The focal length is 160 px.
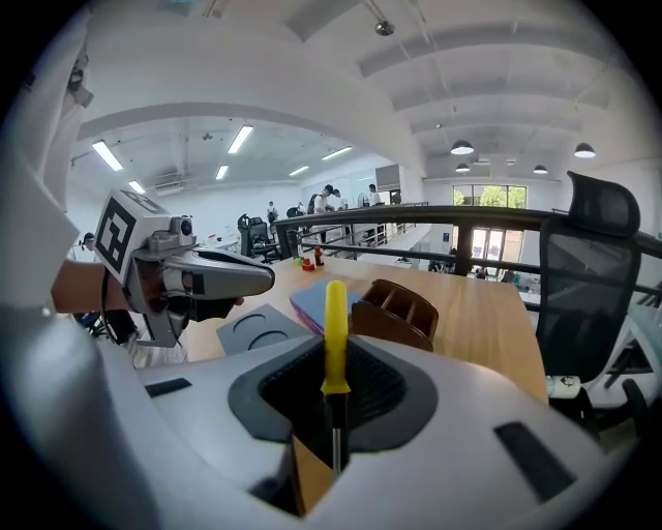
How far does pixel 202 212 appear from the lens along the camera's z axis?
4.526 meters

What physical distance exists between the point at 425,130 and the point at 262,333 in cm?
606.4

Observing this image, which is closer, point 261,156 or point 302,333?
point 302,333

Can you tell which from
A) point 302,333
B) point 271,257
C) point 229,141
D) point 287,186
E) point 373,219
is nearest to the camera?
point 302,333

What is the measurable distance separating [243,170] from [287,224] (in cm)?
573.4

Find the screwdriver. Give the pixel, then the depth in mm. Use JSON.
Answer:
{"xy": [334, 336], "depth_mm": 107}

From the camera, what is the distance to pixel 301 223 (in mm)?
1279

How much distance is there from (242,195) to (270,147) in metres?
2.293

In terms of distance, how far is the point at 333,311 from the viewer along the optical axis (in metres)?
0.117

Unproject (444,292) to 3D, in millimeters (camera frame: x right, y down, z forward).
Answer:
(355, 108, 448)

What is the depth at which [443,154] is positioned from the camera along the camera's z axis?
15.335 ft

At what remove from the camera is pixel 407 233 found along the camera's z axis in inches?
182.67

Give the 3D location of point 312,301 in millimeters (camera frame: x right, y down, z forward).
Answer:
(-67, 121, 438)

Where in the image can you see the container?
(395, 311)

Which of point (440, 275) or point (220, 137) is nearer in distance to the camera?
point (440, 275)

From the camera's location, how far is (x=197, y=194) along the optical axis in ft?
14.068

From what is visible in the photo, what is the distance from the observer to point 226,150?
11.775 feet

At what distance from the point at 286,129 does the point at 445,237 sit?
744.0cm

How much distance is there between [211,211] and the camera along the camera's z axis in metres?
4.769
